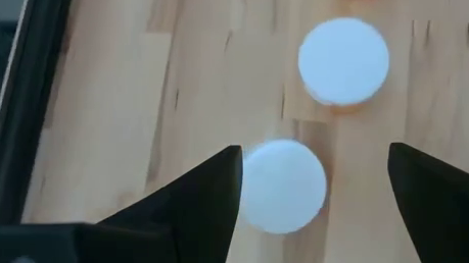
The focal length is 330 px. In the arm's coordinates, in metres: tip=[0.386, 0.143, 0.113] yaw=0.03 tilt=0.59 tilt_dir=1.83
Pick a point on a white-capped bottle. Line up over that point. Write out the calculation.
White-capped bottle: at (282, 186)
Where the gripper would land: (320, 164)
Gap right in the image ≈ -0.018 m
Gap up in the image ≈ -0.010 m
Image right, in the arm's axes = (cos(yaw), sin(yaw)) = (cos(0.03), sin(0.03)) = (1.000, 0.030)
Image up, in the arm's axes = (-sin(yaw), cos(yaw)) = (-0.030, 1.000)
Move = gap right × image right + gap up × image up = -0.018 × (1.000, 0.030) + (-0.010) × (-0.030, 1.000) = (-0.018, -0.011) m
Target = tip + move = (0.386, 0.143) + (-0.018, -0.011) = (0.368, 0.132) m
Distance to move = √((-0.018)² + (-0.011)²) = 0.021 m
Already lined up (within 0.02 m)? 0.021 ≥ 0.02, so no
